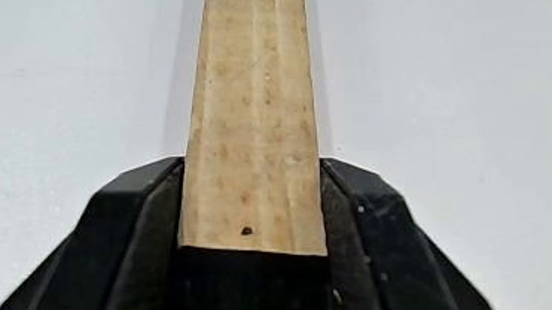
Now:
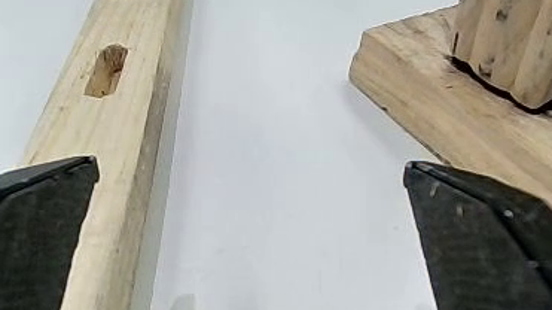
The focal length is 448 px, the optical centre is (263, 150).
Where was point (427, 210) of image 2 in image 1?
on the gripper
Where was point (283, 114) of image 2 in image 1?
out of view
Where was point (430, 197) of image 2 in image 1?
on the gripper
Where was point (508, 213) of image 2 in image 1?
on the gripper
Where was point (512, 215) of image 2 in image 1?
on the gripper
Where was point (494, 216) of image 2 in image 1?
on the gripper
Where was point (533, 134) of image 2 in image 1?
out of view
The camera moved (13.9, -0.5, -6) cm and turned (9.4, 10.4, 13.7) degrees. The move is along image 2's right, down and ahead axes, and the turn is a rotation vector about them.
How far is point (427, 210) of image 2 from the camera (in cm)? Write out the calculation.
Same point in image 1: it moves with the camera, so can't triangulate
Depth ≈ 8.9 cm
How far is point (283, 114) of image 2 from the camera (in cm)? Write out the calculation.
Same point in image 1: out of view, so can't triangulate
Depth ≈ 18.8 cm
